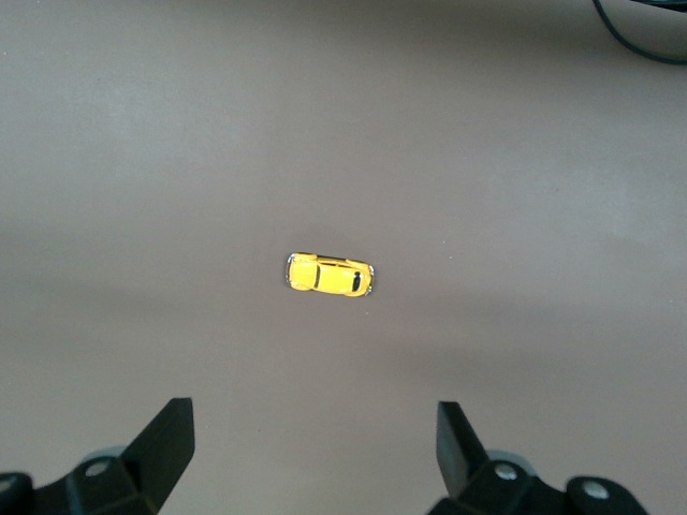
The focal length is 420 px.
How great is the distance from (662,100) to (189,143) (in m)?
0.603

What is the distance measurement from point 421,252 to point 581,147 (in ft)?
0.809

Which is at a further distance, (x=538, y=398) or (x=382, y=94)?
(x=538, y=398)

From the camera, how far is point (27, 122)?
1.659ft

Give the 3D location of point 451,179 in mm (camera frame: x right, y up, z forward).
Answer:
(136, 103, 536)

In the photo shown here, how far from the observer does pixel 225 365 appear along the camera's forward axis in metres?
0.562

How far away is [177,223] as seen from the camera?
0.531 metres

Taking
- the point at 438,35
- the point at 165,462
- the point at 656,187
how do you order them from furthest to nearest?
the point at 656,187 > the point at 438,35 > the point at 165,462

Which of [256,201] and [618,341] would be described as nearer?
[256,201]

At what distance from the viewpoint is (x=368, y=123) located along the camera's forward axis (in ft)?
1.712

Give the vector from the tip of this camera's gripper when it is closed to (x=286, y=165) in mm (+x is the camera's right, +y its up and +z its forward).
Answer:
(-65, 178, 363)

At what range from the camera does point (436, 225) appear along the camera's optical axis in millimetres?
545

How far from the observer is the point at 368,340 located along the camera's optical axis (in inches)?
22.32

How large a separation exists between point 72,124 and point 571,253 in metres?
0.662

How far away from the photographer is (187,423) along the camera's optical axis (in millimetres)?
146

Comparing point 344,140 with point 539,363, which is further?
point 539,363

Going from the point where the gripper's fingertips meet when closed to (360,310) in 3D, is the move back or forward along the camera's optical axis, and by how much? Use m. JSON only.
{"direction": "forward", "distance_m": 0.397}

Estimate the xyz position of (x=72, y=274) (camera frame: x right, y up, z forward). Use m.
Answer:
(-0.356, -0.019, 0.535)

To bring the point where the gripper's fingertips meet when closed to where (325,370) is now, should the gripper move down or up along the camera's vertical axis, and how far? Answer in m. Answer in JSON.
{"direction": "down", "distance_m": 0.093}

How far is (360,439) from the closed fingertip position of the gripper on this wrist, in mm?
461

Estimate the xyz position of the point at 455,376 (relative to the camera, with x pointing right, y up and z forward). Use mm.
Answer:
(151, -162, 574)

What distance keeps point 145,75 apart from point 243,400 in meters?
0.436

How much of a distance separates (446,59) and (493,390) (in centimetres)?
44.3

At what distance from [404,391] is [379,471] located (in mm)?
124

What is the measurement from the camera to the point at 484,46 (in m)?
0.511

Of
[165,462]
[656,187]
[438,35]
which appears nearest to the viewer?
[165,462]

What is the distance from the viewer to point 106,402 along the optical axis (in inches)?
22.11
